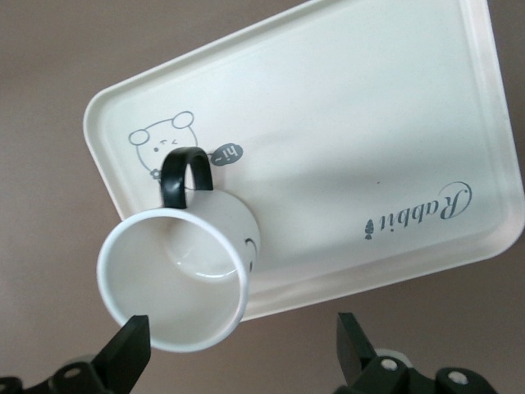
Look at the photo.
Which item is farther from the fingertips of the robot's gripper, the cup or the tray at column 350, row 118? Answer in JSON.
Answer: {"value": "tray"}
OK, so which way does the black loop handle need to be slid to line up with the gripper, left or right in this view? Answer in JSON.
Answer: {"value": "right"}
In the displayed image, does the black loop handle lie down or up relative to the cup? Answer in JSON.
Answer: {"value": "up"}
